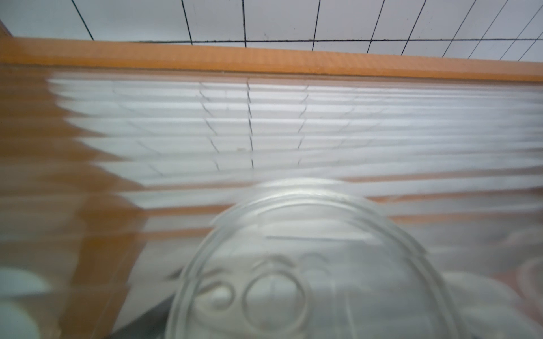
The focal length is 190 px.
The distance between the lens and point (430,310) is 8.2 cm.
Comparing how far point (371,52) and point (204,318) are from the camera, the farther is point (371,52).
The camera is separated from point (188,13) by 19.6 cm.
A straight line from point (452,40) to point (456,304) would be 36.0 cm long.
In this photo, of point (456,304) and point (367,304), the more distant one is point (367,304).
From the look of it, point (452,40) is 28.0 cm from the camera.
